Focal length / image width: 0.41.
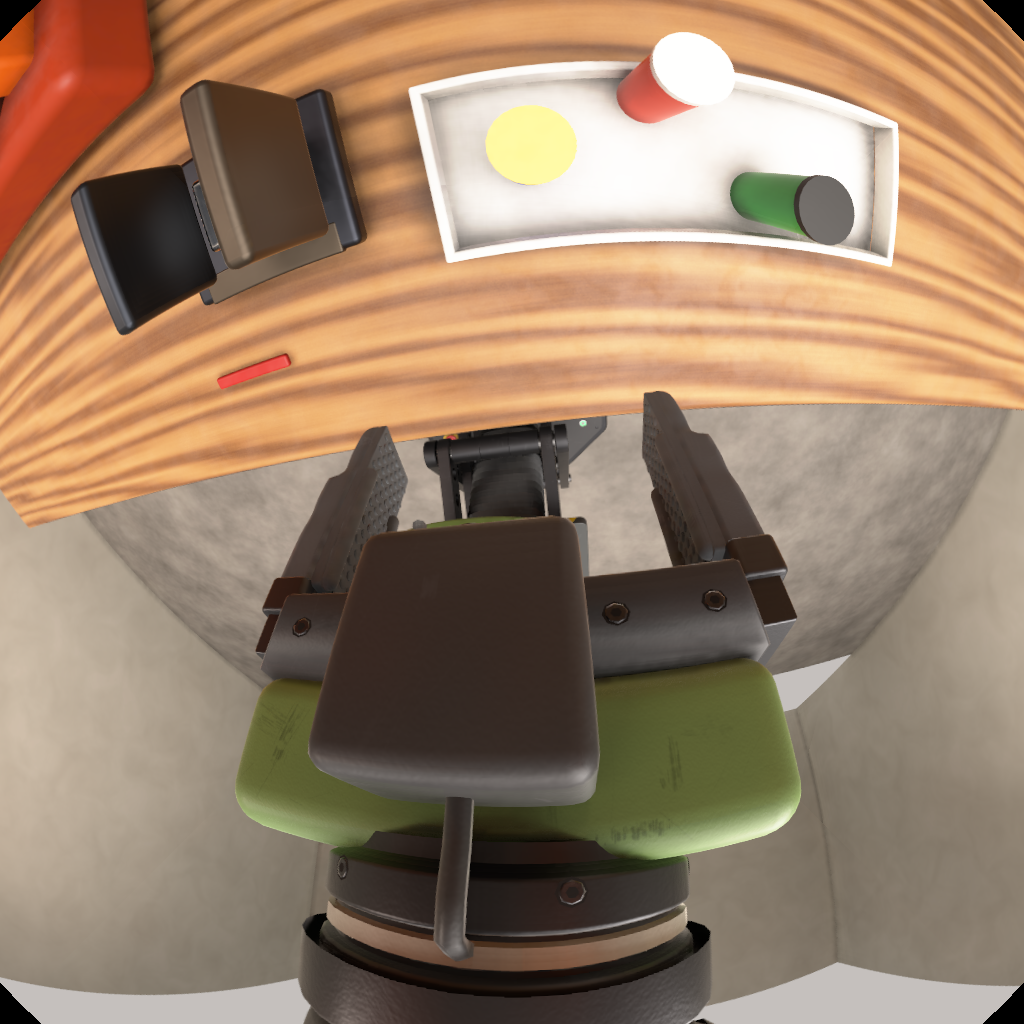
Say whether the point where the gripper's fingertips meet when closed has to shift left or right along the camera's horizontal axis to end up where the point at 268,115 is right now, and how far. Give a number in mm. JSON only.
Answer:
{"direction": "left", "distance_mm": 173}

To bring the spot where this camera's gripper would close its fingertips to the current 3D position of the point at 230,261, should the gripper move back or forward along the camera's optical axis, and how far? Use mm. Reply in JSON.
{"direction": "forward", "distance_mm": 28}

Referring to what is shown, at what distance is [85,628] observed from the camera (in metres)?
1.711

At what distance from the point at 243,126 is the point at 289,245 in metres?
0.099

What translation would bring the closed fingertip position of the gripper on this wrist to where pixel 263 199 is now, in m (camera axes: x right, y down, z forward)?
(-0.162, -0.174, 0.028)

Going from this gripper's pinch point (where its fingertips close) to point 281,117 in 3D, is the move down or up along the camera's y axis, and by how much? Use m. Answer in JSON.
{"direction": "up", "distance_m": 0.264}

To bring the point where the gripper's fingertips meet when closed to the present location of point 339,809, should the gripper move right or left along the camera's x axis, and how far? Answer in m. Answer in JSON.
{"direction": "left", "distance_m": 0.028}

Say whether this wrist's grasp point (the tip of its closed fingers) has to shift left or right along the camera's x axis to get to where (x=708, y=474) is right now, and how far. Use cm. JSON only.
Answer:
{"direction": "right", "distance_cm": 5.0}

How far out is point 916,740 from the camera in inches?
71.81

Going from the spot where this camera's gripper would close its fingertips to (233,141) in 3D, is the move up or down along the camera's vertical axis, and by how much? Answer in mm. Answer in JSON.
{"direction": "up", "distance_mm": 195}

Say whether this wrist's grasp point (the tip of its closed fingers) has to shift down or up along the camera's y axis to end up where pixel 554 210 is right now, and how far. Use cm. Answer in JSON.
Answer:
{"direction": "up", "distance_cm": 26.4}

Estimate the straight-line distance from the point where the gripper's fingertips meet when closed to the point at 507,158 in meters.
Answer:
0.211

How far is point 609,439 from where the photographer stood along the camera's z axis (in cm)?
147.9

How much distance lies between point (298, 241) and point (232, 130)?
0.105m

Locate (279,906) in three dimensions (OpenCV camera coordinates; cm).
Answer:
(-246.4, 418.1, 251.8)

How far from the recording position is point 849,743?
274.5 cm

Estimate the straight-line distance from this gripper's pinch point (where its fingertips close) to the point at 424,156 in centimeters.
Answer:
30.8

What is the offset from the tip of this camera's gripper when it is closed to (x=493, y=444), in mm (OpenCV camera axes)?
(-34, -90, 569)

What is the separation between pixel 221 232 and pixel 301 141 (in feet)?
0.432

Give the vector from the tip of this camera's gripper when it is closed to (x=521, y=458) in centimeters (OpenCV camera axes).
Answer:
(1.8, -8.2, 69.8)
